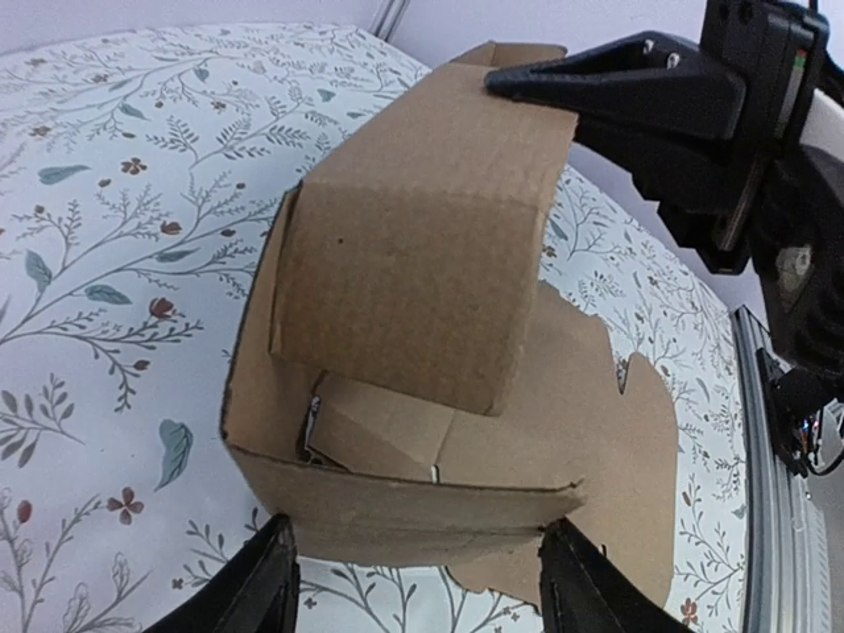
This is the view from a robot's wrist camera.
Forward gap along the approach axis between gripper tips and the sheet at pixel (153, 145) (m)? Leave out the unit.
0.198
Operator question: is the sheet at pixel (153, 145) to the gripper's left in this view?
yes
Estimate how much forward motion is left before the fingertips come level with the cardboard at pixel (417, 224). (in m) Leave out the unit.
0.025
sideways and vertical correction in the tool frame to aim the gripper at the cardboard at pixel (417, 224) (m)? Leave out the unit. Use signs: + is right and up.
(-0.001, 0.065)
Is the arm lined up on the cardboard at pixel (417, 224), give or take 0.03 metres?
no
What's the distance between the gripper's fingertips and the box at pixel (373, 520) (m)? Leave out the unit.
0.015
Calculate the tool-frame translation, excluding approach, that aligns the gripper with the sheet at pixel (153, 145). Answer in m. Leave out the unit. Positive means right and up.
(-0.169, 0.081)
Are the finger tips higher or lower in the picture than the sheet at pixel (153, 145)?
lower
